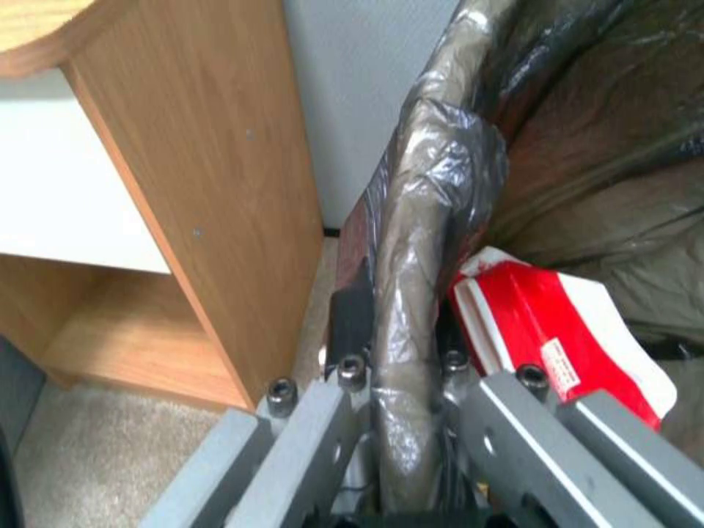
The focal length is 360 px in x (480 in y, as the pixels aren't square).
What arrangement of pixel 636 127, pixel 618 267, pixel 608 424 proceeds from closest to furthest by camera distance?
pixel 608 424 < pixel 636 127 < pixel 618 267

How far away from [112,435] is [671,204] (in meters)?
0.61

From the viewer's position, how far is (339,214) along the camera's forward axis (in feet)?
2.13

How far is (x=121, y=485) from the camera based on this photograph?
17.65 inches

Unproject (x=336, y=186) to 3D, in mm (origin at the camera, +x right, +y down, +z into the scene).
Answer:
(-26, -100, 610)

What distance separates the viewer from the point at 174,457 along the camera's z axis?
46.1 cm

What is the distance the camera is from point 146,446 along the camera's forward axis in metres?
0.47

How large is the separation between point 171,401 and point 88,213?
0.851ft

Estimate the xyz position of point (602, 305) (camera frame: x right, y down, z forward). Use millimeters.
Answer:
(141, 17, 201)

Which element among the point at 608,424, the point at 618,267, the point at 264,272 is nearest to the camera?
the point at 608,424

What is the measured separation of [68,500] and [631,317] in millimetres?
607

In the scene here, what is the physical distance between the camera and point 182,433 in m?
0.47

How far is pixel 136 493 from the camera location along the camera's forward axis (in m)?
0.44

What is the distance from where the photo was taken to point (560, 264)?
0.23 m

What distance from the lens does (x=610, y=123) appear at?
17.8 centimetres

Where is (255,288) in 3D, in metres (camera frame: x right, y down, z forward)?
(-0.116, 0.021, 0.432)

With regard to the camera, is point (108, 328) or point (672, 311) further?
point (108, 328)

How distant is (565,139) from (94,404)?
1.992 ft

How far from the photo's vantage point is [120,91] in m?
0.24

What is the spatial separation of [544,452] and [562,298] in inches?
6.48

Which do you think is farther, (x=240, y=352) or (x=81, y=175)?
(x=240, y=352)

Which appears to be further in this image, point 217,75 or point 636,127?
point 217,75

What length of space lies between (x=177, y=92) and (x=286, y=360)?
1.048 ft
